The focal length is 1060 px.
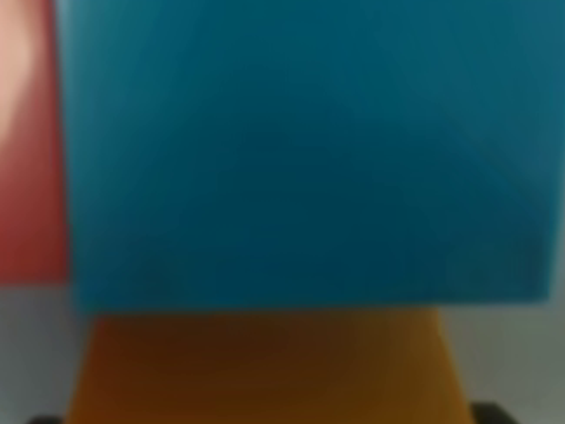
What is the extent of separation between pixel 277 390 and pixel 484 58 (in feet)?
0.152

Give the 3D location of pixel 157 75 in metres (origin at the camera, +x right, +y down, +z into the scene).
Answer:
(-0.009, -0.010, 0.077)

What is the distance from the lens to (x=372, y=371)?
0.114 metres

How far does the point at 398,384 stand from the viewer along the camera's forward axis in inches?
4.43

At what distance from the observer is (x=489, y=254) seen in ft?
0.276

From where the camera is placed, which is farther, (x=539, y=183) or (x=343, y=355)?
(x=343, y=355)

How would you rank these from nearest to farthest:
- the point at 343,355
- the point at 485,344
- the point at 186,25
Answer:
1. the point at 186,25
2. the point at 343,355
3. the point at 485,344

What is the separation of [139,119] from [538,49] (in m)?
0.030

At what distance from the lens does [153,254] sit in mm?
81

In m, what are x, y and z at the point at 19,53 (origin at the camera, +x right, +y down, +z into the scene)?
(-0.020, -0.012, 0.078)

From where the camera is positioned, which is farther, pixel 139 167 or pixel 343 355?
pixel 343 355

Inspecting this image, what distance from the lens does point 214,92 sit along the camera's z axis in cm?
7.8

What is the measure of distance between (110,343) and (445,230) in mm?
48

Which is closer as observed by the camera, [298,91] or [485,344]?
[298,91]

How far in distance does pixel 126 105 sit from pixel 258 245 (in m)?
0.015

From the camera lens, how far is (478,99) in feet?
0.262

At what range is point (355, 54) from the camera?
78mm

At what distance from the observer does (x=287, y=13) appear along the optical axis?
3.00 inches

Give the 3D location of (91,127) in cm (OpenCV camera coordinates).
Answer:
(-1.4, -0.6, 7.8)

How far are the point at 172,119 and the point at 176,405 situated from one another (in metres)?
0.040

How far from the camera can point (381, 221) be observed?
82 millimetres

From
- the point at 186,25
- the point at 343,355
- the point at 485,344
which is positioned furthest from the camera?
the point at 485,344
